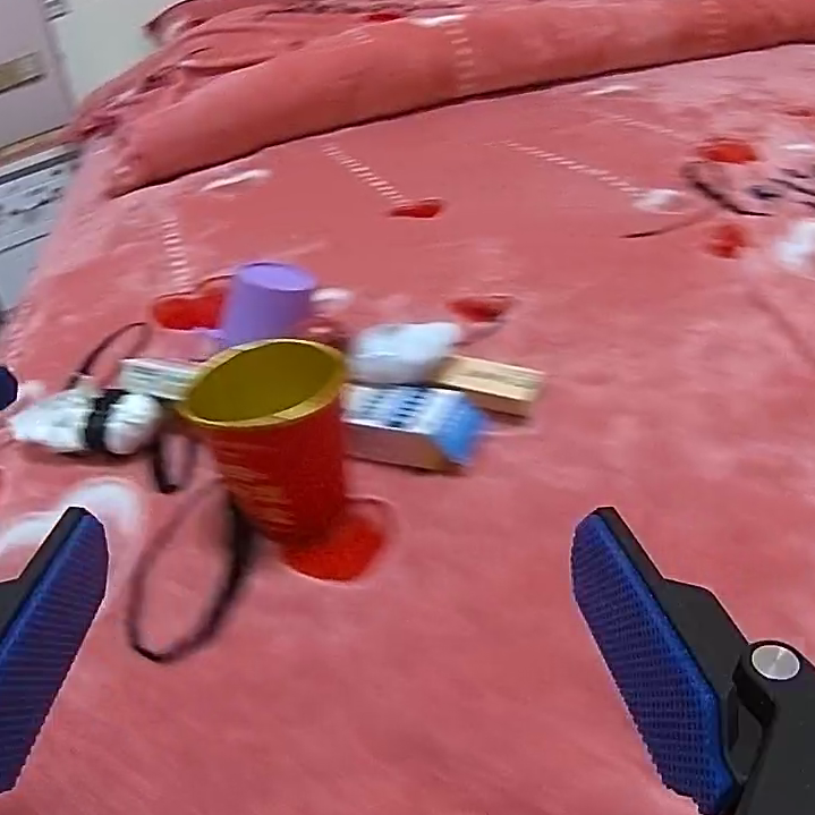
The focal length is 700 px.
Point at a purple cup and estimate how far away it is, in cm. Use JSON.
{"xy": [266, 297], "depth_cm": 45.1}
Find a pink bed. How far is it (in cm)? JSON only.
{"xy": [675, 532], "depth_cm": 27.4}
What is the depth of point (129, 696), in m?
0.253
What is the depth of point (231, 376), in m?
0.333
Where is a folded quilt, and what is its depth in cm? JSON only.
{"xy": [448, 53], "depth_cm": 96.5}
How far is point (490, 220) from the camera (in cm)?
61.1
